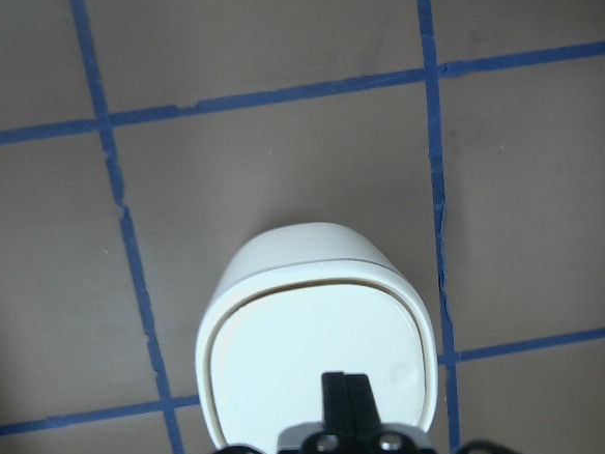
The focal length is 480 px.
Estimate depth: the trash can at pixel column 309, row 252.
about 0.291 meters

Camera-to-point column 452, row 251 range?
about 0.388 meters

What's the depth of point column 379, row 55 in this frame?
about 0.348 meters

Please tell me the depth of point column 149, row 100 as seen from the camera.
about 0.347 meters

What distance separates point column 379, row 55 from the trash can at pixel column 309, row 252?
about 0.160 meters

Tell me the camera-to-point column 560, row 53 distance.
about 0.353 meters

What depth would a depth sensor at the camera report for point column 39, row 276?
about 0.376 meters

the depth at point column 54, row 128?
about 0.349 meters

